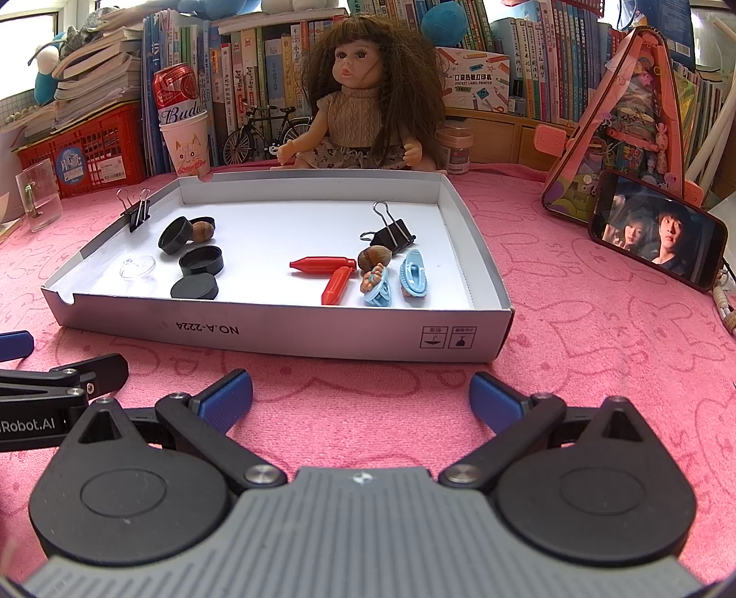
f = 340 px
Is the surface at (x=385, y=219) less than 0.2 metres away from where the picture was taken?
No
From where this photo was taken, how far away is the surface at (x=548, y=203)?
0.34 metres
Depth reading at the surface at (x=147, y=378)?
0.16 metres
How do the surface at (x=126, y=133) and the surface at (x=196, y=224) compare, which is closer to the camera?
The surface at (x=196, y=224)
Straight-line distance, the surface at (x=548, y=203) to the surface at (x=261, y=100)?
0.46 metres
